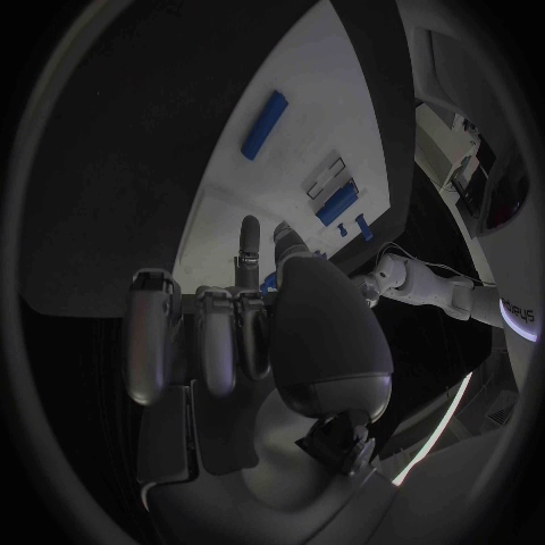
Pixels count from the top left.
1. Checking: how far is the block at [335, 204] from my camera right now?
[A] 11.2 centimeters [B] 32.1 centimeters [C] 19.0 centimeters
[C] 19.0 centimeters
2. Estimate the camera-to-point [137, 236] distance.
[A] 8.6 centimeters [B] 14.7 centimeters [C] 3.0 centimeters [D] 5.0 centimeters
[B] 14.7 centimeters
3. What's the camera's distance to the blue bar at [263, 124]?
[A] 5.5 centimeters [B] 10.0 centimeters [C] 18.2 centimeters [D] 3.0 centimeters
[B] 10.0 centimeters
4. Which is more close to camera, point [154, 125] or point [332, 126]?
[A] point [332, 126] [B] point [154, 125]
[B] point [154, 125]
